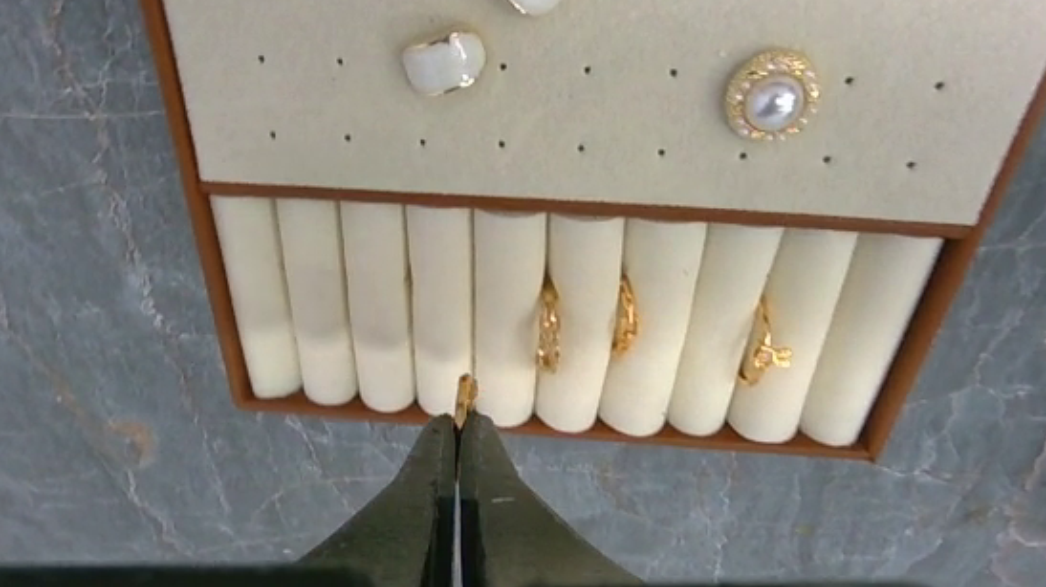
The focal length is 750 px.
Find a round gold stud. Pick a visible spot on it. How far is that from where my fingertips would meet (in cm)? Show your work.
Where the fingertips would meet: at (461, 427), depth ~ 14.9 cm
Round gold stud: at (771, 90), depth ~ 12.4 cm
Forward = object depth - fingertip depth = 12.4 - 14.9 = -2.5 cm
Right of the fingertips ~ 5.2 cm
Down from the fingertips ~ -5.9 cm
Straight-line distance = sqrt(forward**2 + right**2 + down**2) = sqrt((-2.5)**2 + 5.2**2 + (-5.9)**2) = 8.3 cm
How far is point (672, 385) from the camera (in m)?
0.17
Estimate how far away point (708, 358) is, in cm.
16.4
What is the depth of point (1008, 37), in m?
0.12
